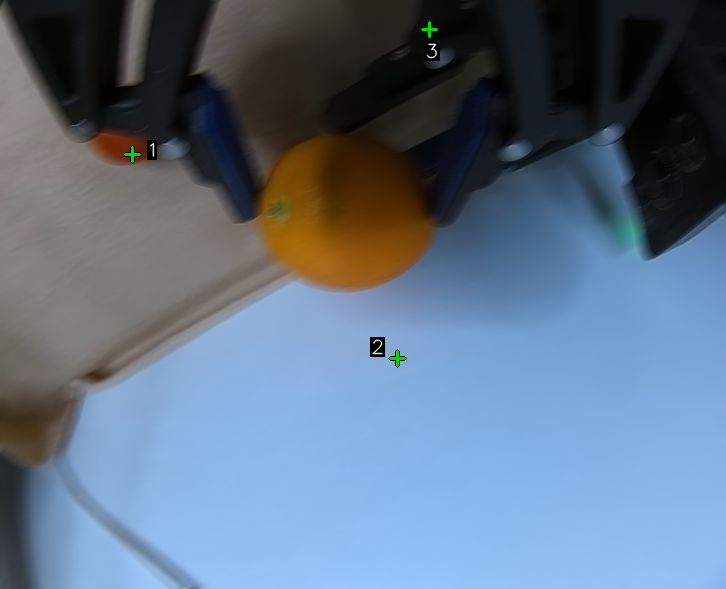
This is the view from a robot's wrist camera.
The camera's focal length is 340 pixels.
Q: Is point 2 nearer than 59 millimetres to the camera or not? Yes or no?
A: No.
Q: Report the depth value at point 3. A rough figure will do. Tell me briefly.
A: About 83 millimetres.
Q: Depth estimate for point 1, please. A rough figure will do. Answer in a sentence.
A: It's roughly 91 millimetres from the lens.
